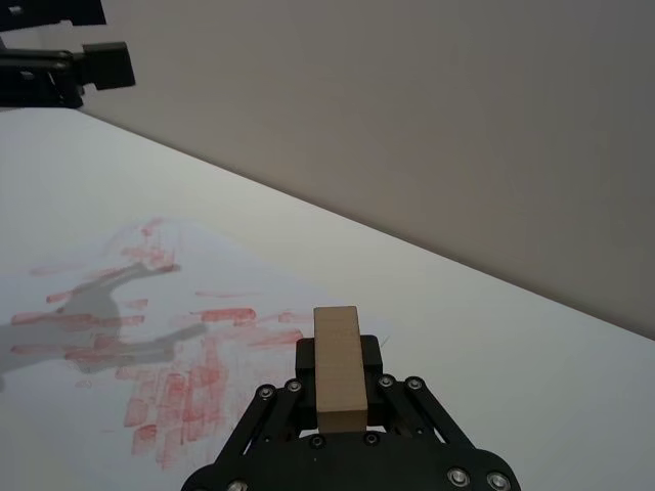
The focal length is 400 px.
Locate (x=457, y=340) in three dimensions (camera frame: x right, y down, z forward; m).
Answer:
(0.100, 0.073, 0.312)

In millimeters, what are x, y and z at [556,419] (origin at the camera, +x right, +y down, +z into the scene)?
(149, 114, 261)

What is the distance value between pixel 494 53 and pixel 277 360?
0.31 meters

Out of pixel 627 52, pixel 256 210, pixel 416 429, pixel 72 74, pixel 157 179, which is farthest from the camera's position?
pixel 157 179

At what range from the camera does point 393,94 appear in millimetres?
395

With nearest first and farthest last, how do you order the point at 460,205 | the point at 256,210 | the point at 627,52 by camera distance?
the point at 627,52
the point at 460,205
the point at 256,210

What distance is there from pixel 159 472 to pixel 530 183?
357 mm

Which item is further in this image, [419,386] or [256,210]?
[256,210]

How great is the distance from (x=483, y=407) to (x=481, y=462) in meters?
0.18

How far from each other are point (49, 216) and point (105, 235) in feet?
0.26

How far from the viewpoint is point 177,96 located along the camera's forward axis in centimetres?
54.8

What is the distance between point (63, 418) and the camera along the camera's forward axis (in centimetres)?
23.4

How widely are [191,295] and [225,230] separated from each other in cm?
10.0

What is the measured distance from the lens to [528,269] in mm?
389

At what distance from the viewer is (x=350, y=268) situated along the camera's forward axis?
1.230 ft

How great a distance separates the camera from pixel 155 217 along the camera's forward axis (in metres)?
0.42

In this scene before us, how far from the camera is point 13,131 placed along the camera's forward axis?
1.951ft

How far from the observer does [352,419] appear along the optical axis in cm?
13.5

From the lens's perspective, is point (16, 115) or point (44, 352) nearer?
point (44, 352)

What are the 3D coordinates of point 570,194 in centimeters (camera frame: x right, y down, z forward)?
(21.0, -4.4, 34.7)

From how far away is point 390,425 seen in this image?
0.14 metres

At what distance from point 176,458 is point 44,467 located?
67mm

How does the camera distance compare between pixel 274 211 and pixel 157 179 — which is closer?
pixel 274 211
